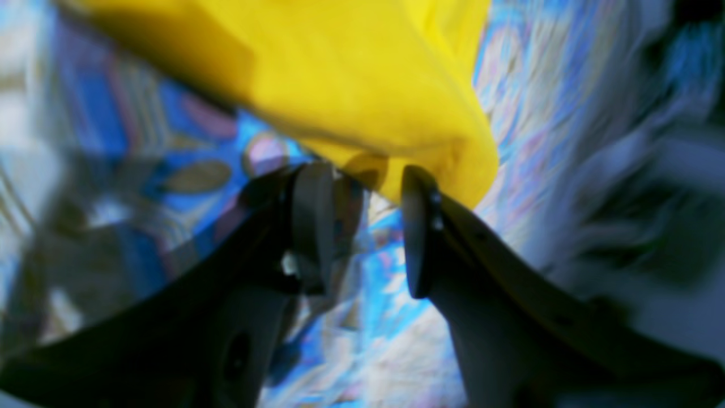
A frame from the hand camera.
estimated depth of the spot at (8, 164) ... 62 mm
3D distance between the spot at (177, 148) and the spot at (128, 259) ... 32 mm
viewer distance to the spot at (23, 287) ... 68 mm
camera-to-spot at (128, 259) distance ... 82 mm
estimated 3D distance, the spot at (23, 287) to the spot at (255, 169) ... 61 mm
the spot at (225, 62) depth value ... 83 mm
the spot at (216, 223) / the spot at (8, 164) distance ... 46 mm
